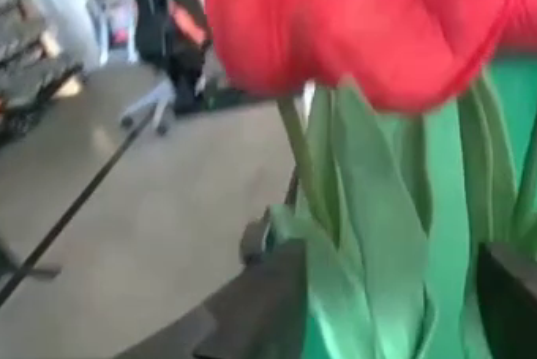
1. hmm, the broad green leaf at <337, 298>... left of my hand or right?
left
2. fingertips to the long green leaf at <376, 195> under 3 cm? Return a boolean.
true
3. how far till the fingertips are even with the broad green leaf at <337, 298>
roughly 13 mm
